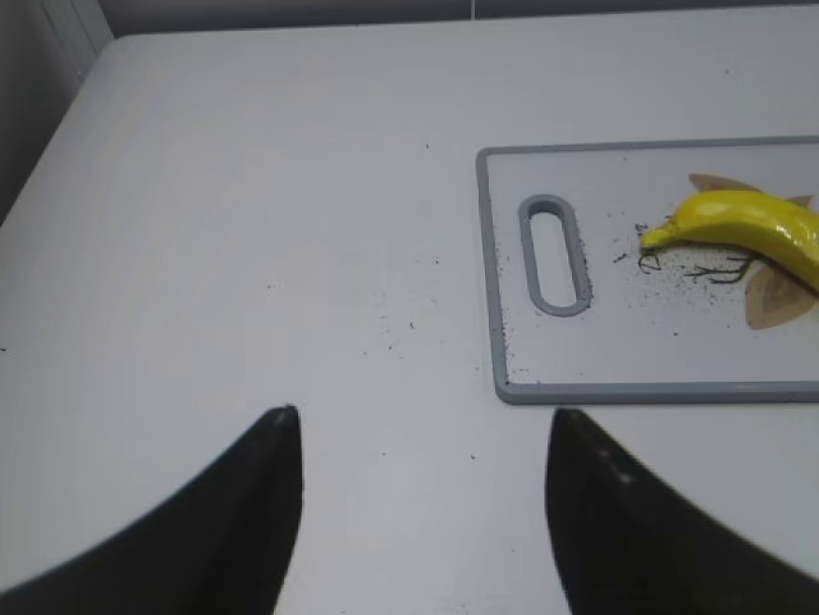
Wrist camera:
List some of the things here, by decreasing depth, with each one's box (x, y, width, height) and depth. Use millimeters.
yellow banana: [641, 190, 178, 101]; 403 mm
gray cutting board: [477, 137, 342, 267]; 395 mm

